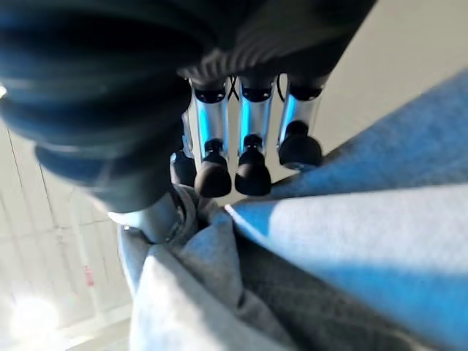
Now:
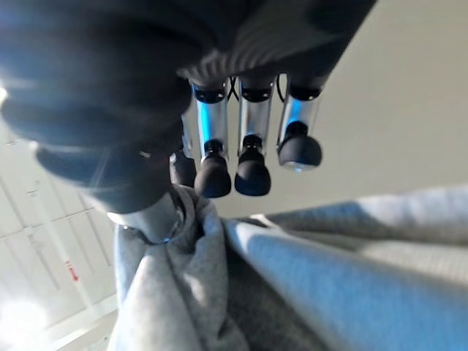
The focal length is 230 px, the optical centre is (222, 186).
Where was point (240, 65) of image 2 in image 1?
on the gripper
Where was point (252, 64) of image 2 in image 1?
on the gripper
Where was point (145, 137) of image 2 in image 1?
on the gripper
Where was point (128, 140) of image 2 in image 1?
on the gripper
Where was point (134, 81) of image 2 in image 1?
on the gripper
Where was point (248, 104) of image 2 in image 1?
on the gripper
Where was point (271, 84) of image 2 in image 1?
on the gripper
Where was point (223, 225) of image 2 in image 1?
on the gripper
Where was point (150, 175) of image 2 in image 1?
on the gripper
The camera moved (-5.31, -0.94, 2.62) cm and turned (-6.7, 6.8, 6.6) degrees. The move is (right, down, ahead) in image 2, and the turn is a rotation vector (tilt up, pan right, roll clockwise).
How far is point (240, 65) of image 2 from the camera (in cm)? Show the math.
Match in image 1: it moves with the camera, so can't triangulate
Estimated depth ≈ 7.8 cm
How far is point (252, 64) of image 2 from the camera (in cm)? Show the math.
Match in image 1: it moves with the camera, so can't triangulate
Estimated depth ≈ 8.1 cm
